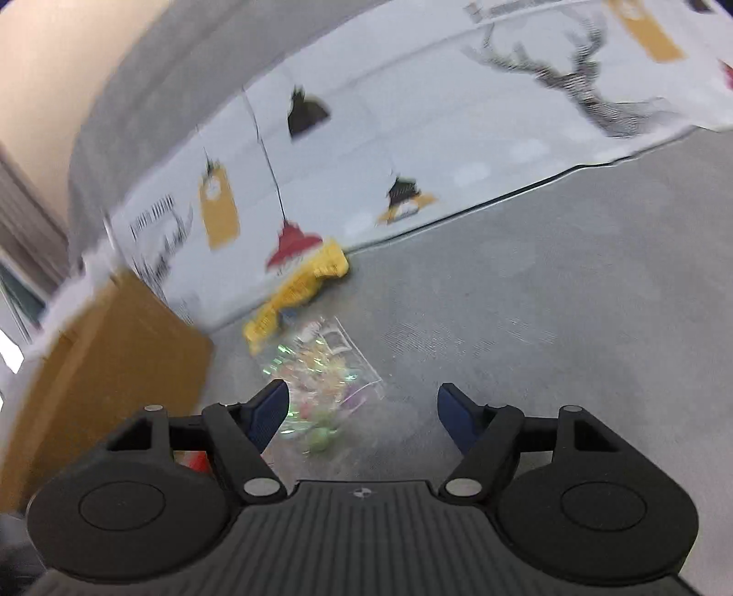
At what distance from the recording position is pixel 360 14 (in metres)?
0.30

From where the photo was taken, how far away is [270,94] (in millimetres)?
362

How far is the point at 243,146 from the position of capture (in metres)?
0.39

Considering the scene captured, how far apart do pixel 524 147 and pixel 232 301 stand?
1.155 ft

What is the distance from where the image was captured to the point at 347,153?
13.63 inches

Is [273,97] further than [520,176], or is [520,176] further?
[273,97]

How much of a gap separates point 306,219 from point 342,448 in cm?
26.4

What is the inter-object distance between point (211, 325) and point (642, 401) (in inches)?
15.87

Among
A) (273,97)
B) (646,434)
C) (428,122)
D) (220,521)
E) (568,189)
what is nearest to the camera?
(220,521)

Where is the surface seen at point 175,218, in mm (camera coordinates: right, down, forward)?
(-288, -137, 454)

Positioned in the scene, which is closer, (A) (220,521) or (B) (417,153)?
(A) (220,521)

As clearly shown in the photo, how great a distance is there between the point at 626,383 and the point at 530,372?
50mm

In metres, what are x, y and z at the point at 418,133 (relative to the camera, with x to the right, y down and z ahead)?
(0.055, -0.179, 0.318)

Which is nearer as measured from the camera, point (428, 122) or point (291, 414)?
point (291, 414)

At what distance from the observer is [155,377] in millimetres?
267

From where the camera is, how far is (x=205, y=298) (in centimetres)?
41.8

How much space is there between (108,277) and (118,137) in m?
0.26

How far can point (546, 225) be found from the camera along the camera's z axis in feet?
0.67

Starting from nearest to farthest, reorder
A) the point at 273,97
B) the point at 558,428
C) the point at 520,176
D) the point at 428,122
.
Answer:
the point at 558,428
the point at 520,176
the point at 428,122
the point at 273,97

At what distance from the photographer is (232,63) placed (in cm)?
35.8

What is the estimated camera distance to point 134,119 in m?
0.42

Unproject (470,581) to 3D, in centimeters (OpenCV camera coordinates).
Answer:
(1.5, 3.8, 3.5)

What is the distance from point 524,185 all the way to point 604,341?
153 millimetres
